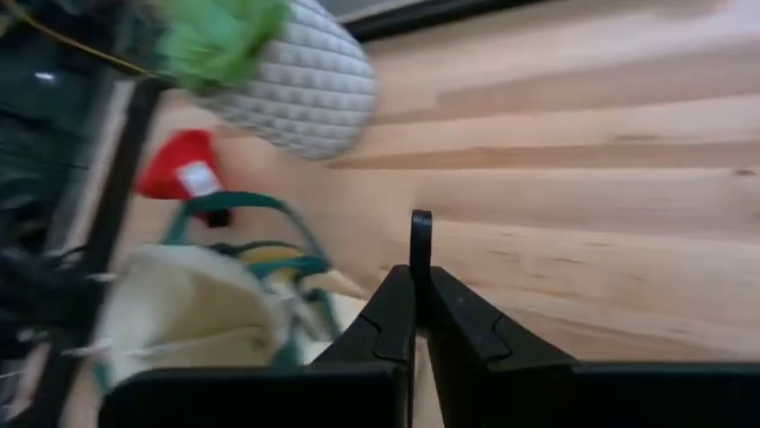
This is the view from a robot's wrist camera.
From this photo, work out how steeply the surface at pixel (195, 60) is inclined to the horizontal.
28°
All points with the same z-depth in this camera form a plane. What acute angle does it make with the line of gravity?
54°
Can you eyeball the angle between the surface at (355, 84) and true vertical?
2°
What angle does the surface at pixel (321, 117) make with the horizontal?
90°
